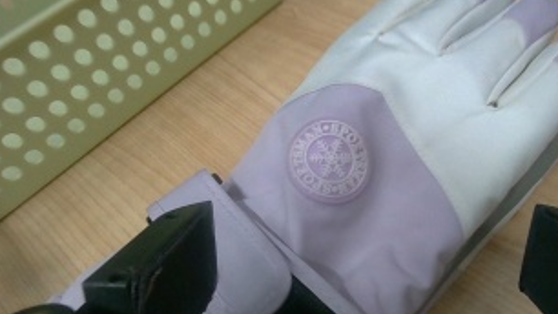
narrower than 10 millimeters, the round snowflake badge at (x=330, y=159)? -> no
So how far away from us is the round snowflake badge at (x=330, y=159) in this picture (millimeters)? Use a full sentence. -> From where the picture was taken, the round snowflake badge at (x=330, y=159) is about 129 millimeters away.
